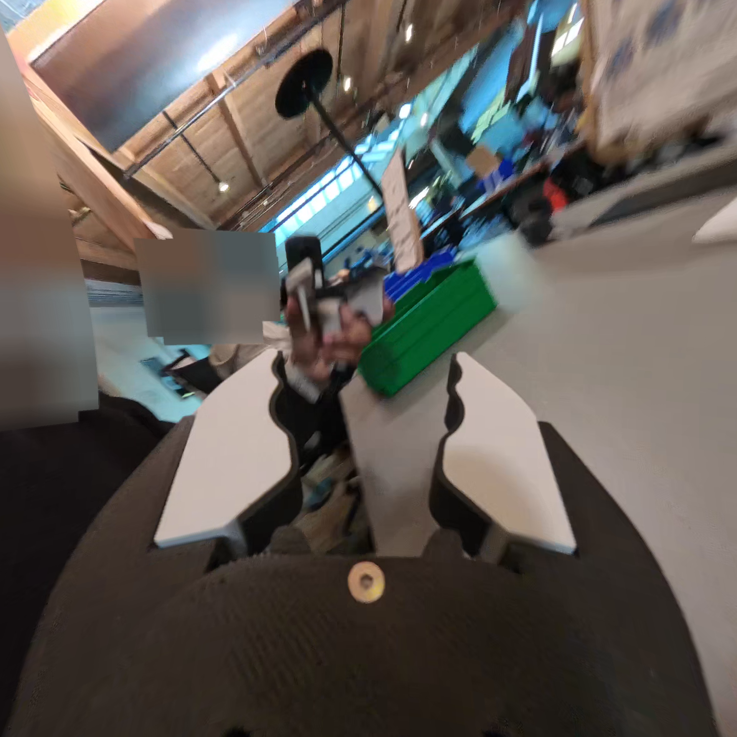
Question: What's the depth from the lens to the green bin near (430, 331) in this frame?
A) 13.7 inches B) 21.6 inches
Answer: B

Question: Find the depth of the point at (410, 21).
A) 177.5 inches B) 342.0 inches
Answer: A

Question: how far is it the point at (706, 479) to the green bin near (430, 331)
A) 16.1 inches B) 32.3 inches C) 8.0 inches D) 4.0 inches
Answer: A

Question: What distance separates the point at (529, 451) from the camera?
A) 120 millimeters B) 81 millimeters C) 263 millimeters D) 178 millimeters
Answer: B

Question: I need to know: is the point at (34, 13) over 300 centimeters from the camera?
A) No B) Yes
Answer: A

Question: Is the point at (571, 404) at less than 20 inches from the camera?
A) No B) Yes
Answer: B

